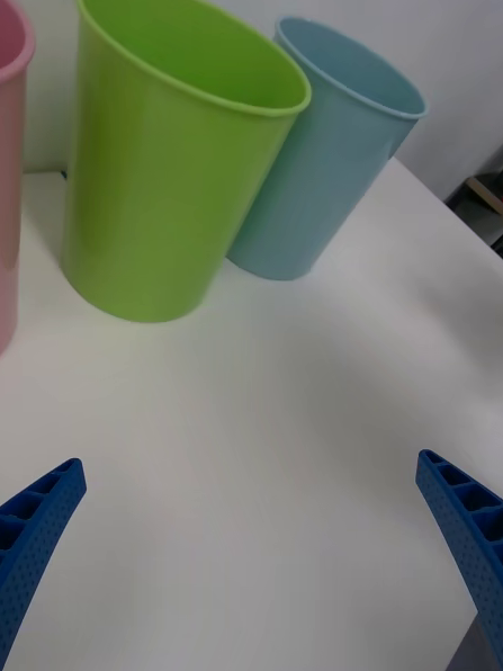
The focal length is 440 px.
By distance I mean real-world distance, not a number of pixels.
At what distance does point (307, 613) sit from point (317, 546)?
0.048 meters

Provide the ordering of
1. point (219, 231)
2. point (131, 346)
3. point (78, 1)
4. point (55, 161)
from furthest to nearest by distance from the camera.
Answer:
point (55, 161), point (131, 346), point (219, 231), point (78, 1)

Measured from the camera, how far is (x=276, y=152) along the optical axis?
331mm

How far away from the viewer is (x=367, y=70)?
1.583 feet

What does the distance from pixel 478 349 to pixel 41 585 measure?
583 millimetres

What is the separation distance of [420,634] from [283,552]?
0.417 feet

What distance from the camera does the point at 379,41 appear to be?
0.666 meters

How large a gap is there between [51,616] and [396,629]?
0.248 meters

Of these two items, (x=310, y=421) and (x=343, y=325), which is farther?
(x=343, y=325)

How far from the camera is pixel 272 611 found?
0.995ft

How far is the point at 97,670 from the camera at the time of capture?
248 millimetres

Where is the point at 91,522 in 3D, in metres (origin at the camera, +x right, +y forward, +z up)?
(-0.108, 0.296, -0.127)

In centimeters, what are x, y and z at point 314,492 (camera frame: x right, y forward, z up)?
(5.4, 37.4, -13.4)

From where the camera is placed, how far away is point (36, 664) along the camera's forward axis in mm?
240

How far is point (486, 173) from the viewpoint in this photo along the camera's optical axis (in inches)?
59.70

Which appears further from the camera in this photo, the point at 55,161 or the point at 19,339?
the point at 55,161

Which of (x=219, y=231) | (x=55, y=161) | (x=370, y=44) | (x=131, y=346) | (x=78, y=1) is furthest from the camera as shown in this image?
(x=370, y=44)

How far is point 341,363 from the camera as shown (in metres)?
0.490

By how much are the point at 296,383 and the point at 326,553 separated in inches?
6.31

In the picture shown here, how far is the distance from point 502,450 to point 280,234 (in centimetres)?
35.6

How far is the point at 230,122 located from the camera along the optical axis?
27.2 centimetres

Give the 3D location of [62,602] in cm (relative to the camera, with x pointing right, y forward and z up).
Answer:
(-11.4, 26.2, -16.1)

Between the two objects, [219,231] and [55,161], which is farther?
[55,161]
